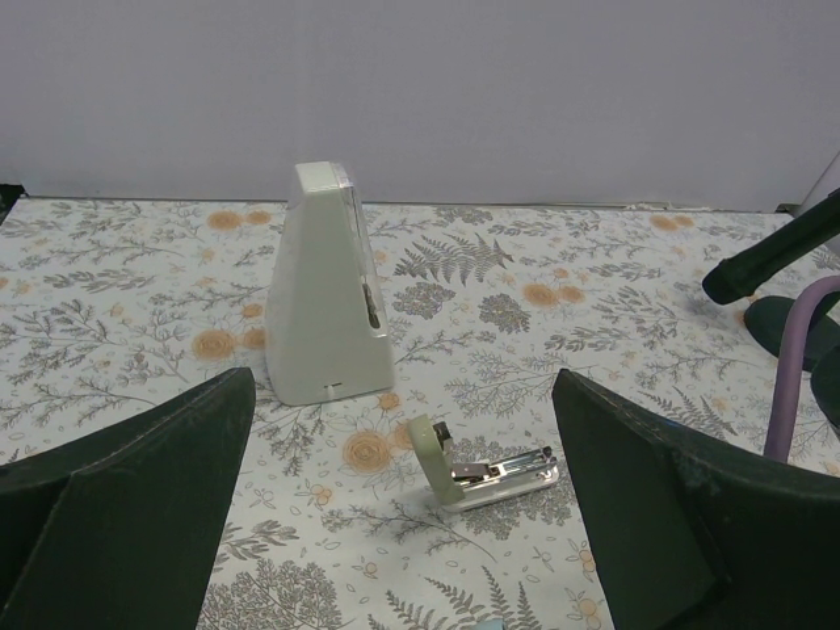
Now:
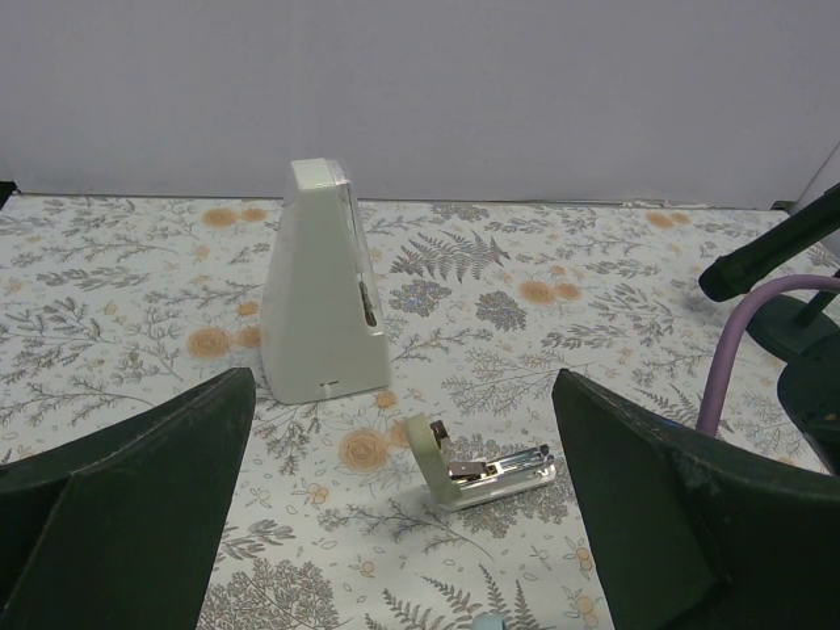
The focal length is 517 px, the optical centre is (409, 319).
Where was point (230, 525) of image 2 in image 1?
[234, 526]
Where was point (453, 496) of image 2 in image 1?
[456, 498]
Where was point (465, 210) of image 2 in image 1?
[468, 213]
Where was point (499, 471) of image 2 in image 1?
[502, 473]
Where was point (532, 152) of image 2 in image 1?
[535, 156]
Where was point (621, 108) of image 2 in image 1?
[624, 111]
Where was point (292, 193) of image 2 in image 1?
[296, 196]
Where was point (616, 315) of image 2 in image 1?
[619, 318]
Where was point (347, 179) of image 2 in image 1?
[351, 182]
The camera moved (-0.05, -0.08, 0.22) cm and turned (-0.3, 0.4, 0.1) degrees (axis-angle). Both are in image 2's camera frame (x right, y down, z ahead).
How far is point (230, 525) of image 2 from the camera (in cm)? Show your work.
Match in image 1: (234, 526)
Lens distortion: small
Corrected for the turn = (234, 526) rotated by (0.3, -0.4, -0.1) degrees = (231, 524)
Disparity in x = 231 − 230 = 1 px, too small to triangulate
Depth by eye ≈ 36.8 cm
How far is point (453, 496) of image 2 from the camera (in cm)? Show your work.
Match in image 1: (456, 498)
Lens distortion: small
Corrected for the turn = (456, 498) rotated by (0.3, -0.4, -0.1) degrees = (453, 495)
Disparity in y = 495 − 496 = -1 px, too small to triangulate
Depth by eye ≈ 37.4 cm
